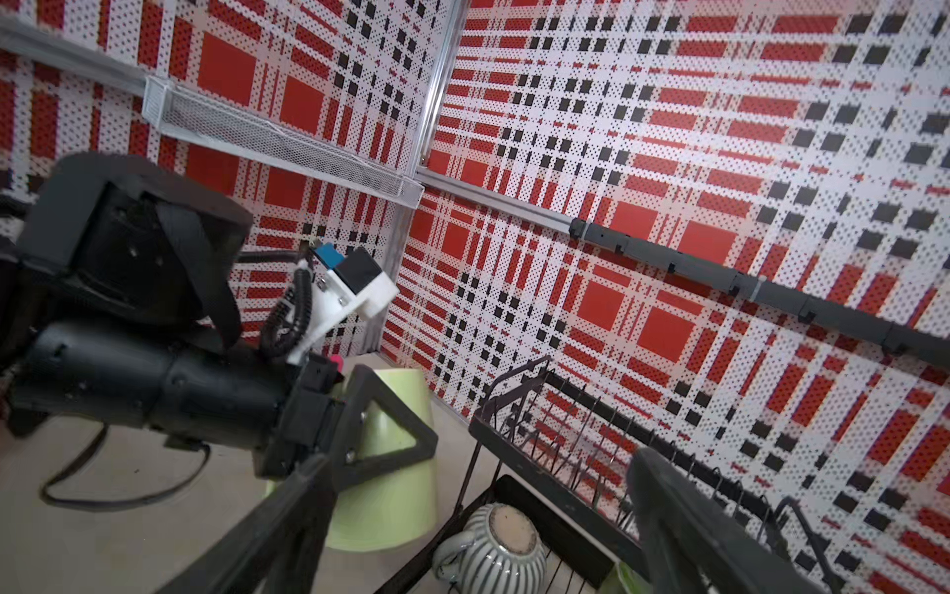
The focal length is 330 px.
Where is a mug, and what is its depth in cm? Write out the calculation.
Location: (493, 560)
Edges: (436, 548), (542, 548)
Apparent span = 542 - 436 = 106 px
Actual span ≈ 12.2 cm
Distance = focal length * actual span / apparent span = 330 * 12.2 / 106 = 38.0 cm
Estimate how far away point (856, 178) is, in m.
0.432
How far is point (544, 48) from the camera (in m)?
0.670
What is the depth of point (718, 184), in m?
0.514
